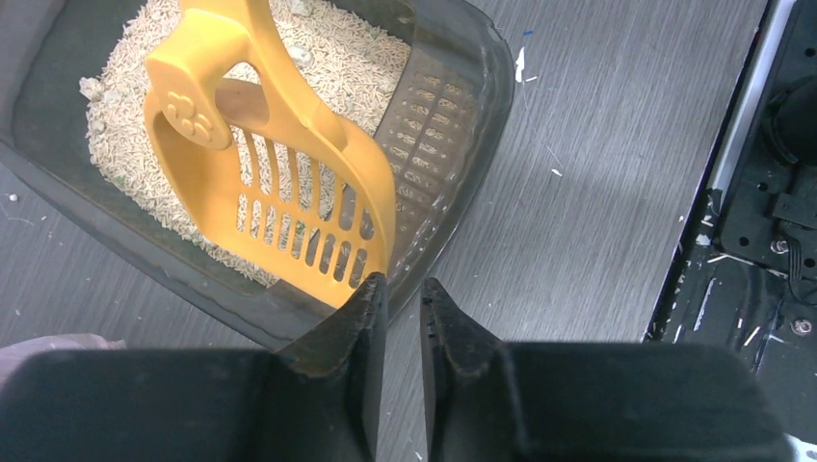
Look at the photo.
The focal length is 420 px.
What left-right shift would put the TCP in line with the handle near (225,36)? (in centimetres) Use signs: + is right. -4.0
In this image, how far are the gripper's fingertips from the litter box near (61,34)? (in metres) 0.371
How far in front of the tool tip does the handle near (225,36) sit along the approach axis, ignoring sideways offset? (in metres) 0.016
